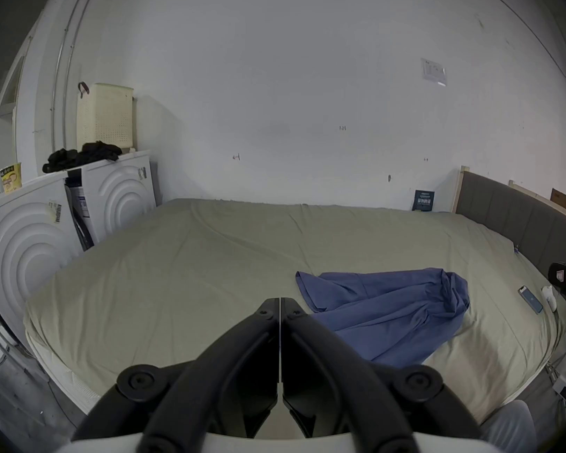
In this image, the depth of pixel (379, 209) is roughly 44 in.
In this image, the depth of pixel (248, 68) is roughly 36 in.
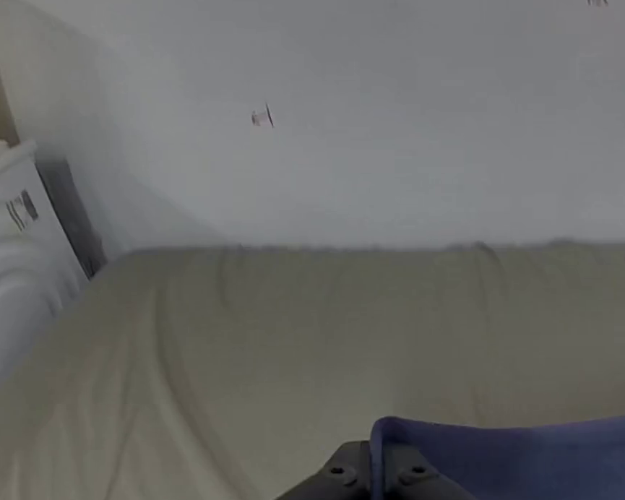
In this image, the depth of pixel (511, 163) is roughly 27 in.
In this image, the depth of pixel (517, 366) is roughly 18 in.
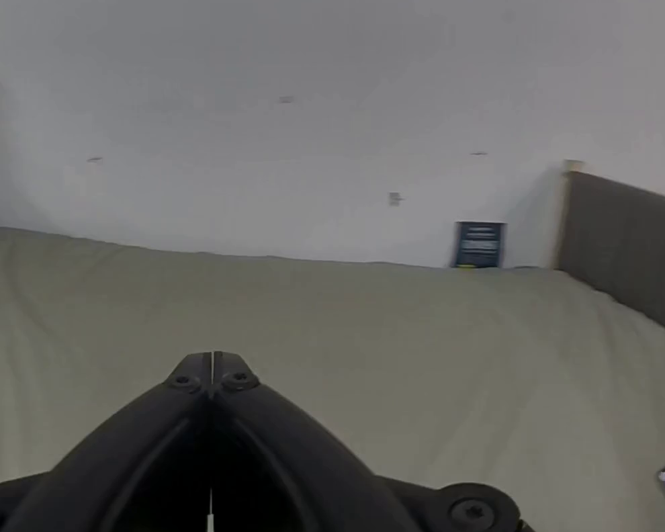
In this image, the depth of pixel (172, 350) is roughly 24 in.
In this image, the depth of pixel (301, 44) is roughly 39 in.
